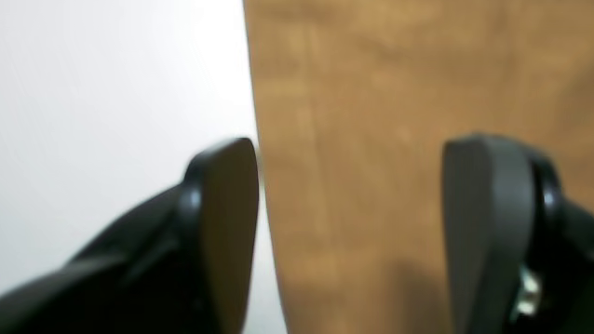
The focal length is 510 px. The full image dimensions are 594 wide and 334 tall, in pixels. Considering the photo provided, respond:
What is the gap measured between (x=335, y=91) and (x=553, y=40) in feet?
0.276

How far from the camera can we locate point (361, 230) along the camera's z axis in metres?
0.177

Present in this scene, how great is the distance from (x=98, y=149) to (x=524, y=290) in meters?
0.158

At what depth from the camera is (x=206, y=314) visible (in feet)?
0.306

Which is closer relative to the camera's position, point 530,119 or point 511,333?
point 511,333

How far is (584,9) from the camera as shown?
0.596 feet

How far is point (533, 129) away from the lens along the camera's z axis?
0.177 meters

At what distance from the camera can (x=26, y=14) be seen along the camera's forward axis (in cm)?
20.0

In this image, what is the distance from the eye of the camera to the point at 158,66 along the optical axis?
194 mm

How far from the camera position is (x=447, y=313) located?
17.5cm

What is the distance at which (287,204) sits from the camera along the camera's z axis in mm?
179

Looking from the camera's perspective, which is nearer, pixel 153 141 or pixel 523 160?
pixel 523 160

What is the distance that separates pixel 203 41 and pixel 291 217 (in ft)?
0.237

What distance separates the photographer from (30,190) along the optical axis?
7.64 inches

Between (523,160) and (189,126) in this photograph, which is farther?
(189,126)

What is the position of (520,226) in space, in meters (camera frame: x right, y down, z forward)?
(0.036, 0.010, 0.077)

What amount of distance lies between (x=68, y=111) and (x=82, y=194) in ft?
0.101

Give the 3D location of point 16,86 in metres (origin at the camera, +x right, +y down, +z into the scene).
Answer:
(-0.099, -0.028, 0.198)

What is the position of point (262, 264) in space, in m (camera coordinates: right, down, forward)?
(-0.012, 0.035, 0.181)

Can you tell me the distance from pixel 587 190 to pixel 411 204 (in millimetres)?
68
